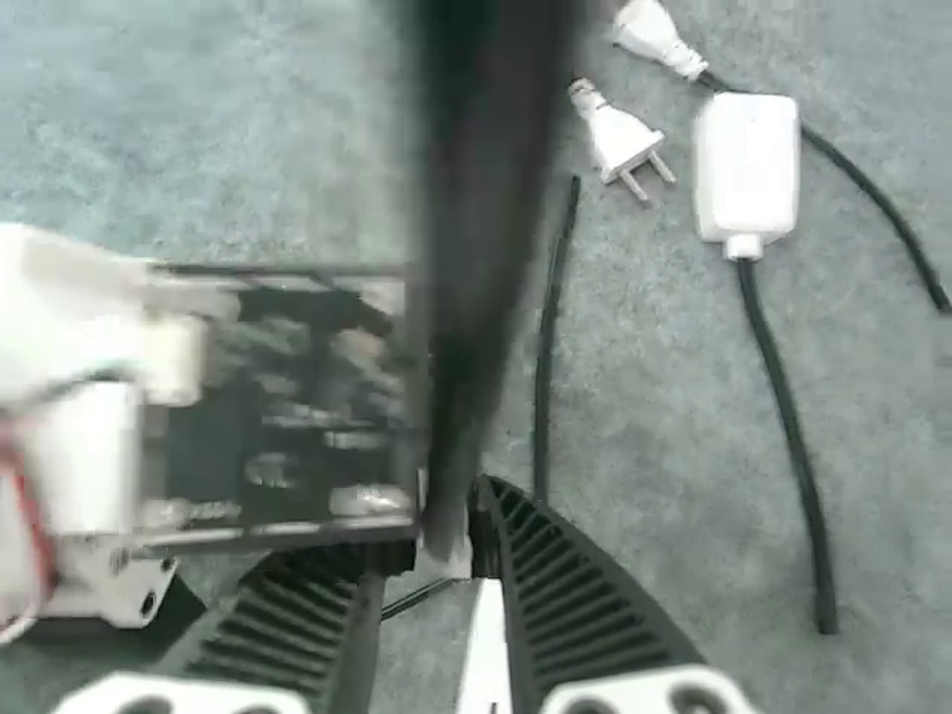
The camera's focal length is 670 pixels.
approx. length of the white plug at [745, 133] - 0.055 m
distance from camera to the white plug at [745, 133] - 0.225 m
